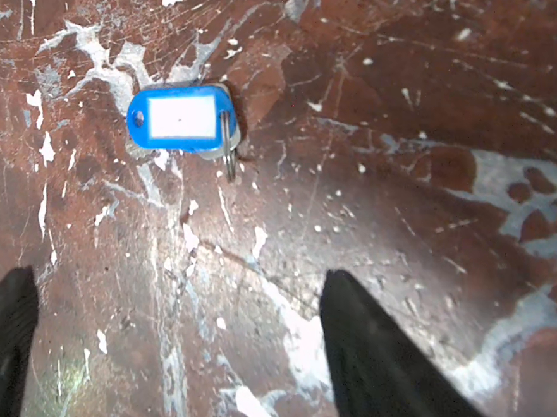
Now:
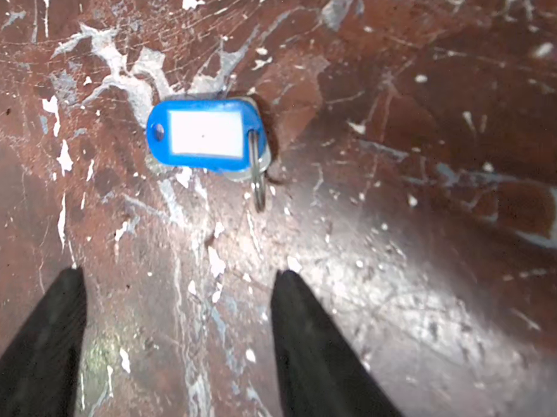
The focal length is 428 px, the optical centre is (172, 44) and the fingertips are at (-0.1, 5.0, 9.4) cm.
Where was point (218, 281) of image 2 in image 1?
[192, 255]
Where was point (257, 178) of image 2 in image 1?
[228, 156]
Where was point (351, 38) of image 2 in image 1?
[309, 28]
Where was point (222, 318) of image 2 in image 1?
[195, 291]
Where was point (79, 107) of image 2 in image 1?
[63, 100]
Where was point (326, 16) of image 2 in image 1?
[288, 9]
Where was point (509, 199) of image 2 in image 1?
[439, 162]
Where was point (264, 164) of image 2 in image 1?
[234, 143]
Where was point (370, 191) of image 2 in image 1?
[326, 162]
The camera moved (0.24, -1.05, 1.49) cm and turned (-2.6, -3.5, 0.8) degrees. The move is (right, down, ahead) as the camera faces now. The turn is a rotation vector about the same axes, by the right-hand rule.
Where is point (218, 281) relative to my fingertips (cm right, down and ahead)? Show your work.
Match in image 1: (192, 255)
Lens distortion: small
Corrected for the turn = (192, 255) rotated by (2.6, 3.5, -0.8) degrees = (220, 232)
Shift in y = 232 - 281 = -49 px
Pixels from centre = 232 - 44 = 188 px
Depth = (focal length · move down - pixels from centre · move ahead) / shift = (428 · (-1.05) - 188 · 1.49) / (-49) = (-449.4 - 280.12) / (-49) = -729.52 / (-49) = 14.9 cm
Right of the camera ≈ 1.6 cm
Down from the camera ≈ 7.7 cm
Offset = (right, down, depth) - fingertips = (1.6, 7.7, 14.9) - (-0.1, 5.0, 9.4) = (1.7, 2.7, 5.5) cm
Between the fingers? no
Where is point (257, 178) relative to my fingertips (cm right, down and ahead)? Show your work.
Match in image 1: (228, 156)
Lens distortion: small
Corrected for the turn = (228, 156) rotated by (2.6, 3.5, -0.8) degrees = (256, 136)
Shift in y = 136 - 178 = -42 px
Pixels from centre = 136 - 44 = 92 px
Depth = (focal length · move down - pixels from centre · move ahead) / shift = (428 · (-1.05) - 92 · 1.49) / (-42) = (-449.4 - 137.08) / (-42) = -586.48 / (-42) = 14.0 cm
Right of the camera ≈ 2.8 cm
Down from the camera ≈ 4.1 cm
Offset = (right, down, depth) - fingertips = (2.8, 4.1, 14.0) - (-0.1, 5.0, 9.4) = (2.9, -0.9, 4.6) cm
Between the fingers? no
